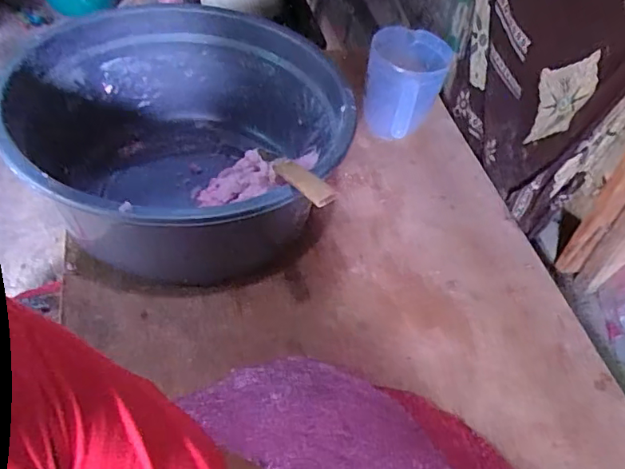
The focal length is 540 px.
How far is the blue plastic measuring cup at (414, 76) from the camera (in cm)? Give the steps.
Edges: (401, 26), (401, 139)
Actual size: about 18.2 cm
Size in the image = 139 - 26 = 113 px
Distance from the camera = focal length * actual size / size in the image = 540 * 18.2 / 113 = 87.0 cm
